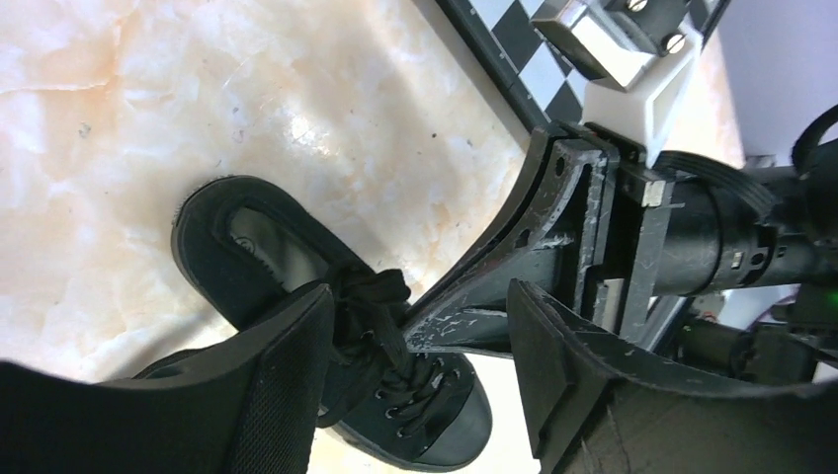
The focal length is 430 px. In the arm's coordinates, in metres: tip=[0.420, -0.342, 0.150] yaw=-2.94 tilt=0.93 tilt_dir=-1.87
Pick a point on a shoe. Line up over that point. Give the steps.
Shoe: pixel (402, 402)
Going straight down, the gripper lands at: (344, 265)
Error right in the image ~ 0.042 m
Error up in the image ~ -0.089 m
Image right, in the arm's axes = (cos(yaw), sin(yaw)) = (cos(-2.94), sin(-2.94)) = (-0.980, -0.200)
Image up, in the arm's axes = (-sin(yaw), cos(yaw)) = (0.200, -0.980)
Move = error right * image right + error up * image up = 0.042 * (-0.980, -0.200) + (-0.089) * (0.200, -0.980) = (-0.059, 0.079) m
Target = tip + move = (0.420, -0.342) + (-0.059, 0.079) = (0.361, -0.263) m
Length of the move = sqrt((-0.059)**2 + 0.079**2) = 0.099 m
Lined up before moving (within 0.02 m)? 0.099 >= 0.02, so no
